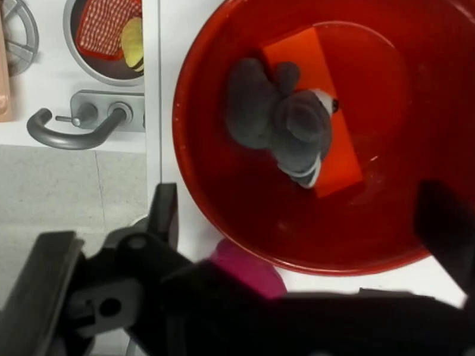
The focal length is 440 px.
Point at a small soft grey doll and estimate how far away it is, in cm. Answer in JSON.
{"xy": [277, 116], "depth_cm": 20.5}
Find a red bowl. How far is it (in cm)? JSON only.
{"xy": [427, 51], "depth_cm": 21.8}
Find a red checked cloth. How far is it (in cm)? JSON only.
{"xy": [113, 5], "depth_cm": 61.8}
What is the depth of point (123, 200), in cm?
123.0
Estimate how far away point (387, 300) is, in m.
0.095
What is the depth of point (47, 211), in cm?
127.0
